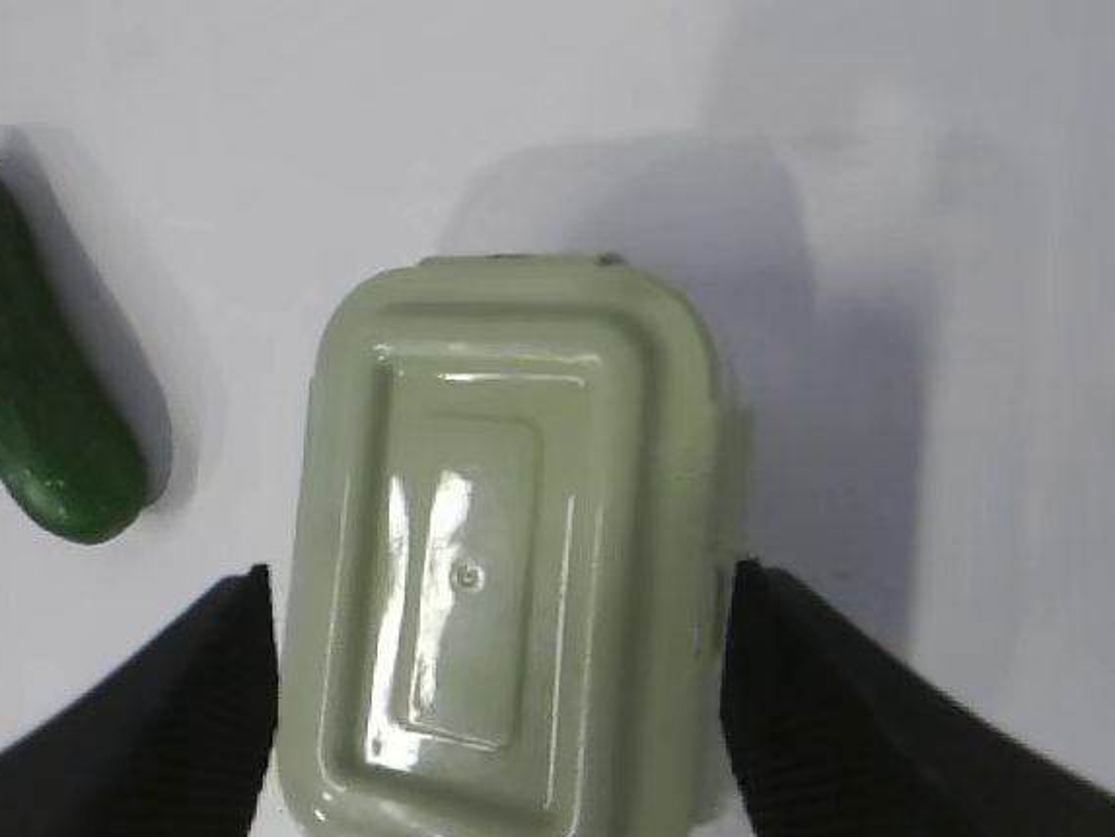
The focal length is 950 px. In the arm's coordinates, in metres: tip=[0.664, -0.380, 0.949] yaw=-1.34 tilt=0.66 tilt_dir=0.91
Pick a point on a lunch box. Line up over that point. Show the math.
Lunch box: at (497, 606)
Where the gripper would land: (646, 586)
Error right in the image: about -0.032 m
Error up in the image: about -0.006 m
Image right, in the arm's axes = (cos(yaw), sin(yaw)) = (cos(-1.34), sin(-1.34)) = (0.229, -0.973)
Image up, in the arm's axes = (-sin(yaw), cos(yaw)) = (0.973, 0.229)
Move = error right * image right + error up * image up = -0.032 * (0.229, -0.973) + (-0.006) * (0.973, 0.229) = (-0.013, 0.030) m
Goal = tip + move = (0.664, -0.380) + (-0.013, 0.030) = (0.651, -0.350) m
Distance to move = sqrt((-0.013)^2 + 0.030^2) = 0.033 m
Lined up before the move (within 0.02 m)? 0.033 >= 0.02, so no
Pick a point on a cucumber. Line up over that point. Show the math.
Cucumber: at (24, 380)
Where the gripper would land: (646, 586)
Error right in the image: about -0.215 m
Error up in the image: about 0.055 m
Image right, in the arm's axes = (cos(yaw), sin(yaw)) = (cos(-1.34), sin(-1.34)) = (0.229, -0.973)
Image up, in the arm's axes = (-sin(yaw), cos(yaw)) = (0.973, 0.229)
Move = error right * image right + error up * image up = -0.215 * (0.229, -0.973) + 0.055 * (0.973, 0.229) = (0.004, 0.222) m
Goal = tip + move = (0.664, -0.380) + (0.004, 0.222) = (0.668, -0.158) m
Distance to move = sqrt(0.004^2 + 0.222^2) = 0.222 m
Lined up before the move (within 0.02 m)? 0.222 >= 0.02, so no
